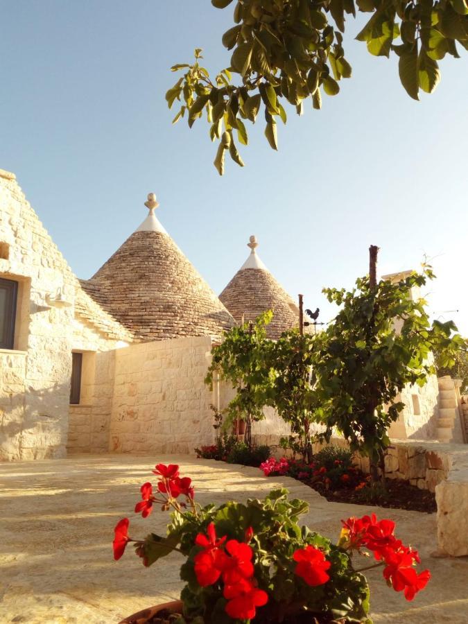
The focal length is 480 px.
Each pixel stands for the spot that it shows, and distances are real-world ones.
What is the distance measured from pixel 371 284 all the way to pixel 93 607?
13.5 ft

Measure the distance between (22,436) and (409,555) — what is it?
851 centimetres

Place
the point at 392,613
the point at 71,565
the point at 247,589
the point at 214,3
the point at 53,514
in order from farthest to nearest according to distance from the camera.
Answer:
1. the point at 53,514
2. the point at 71,565
3. the point at 392,613
4. the point at 214,3
5. the point at 247,589

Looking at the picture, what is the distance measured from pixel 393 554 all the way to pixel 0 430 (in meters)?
8.42

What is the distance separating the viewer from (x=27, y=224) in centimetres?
920

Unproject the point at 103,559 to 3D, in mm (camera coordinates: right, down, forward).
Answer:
(-747, 1417, 2766)

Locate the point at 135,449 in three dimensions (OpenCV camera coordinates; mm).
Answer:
(-2182, 3050, 10695)

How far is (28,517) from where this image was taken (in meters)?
3.73

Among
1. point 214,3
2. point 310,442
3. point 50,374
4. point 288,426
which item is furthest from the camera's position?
point 288,426

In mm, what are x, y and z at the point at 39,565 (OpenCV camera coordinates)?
(-1052, 1373, 2615)

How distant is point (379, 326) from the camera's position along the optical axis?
5023 mm

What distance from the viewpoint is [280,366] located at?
708 centimetres

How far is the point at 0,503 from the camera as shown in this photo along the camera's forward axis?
14.0 feet

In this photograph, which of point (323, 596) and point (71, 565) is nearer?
point (323, 596)

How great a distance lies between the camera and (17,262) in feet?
29.0

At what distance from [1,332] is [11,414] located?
58.1 inches

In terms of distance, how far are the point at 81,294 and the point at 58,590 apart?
10.3 meters

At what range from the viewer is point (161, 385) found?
35.0 ft

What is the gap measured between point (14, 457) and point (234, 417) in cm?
391

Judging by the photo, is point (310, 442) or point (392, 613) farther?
point (310, 442)

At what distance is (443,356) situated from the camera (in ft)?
15.6

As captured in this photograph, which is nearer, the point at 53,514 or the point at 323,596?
the point at 323,596

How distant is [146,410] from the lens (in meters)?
10.8
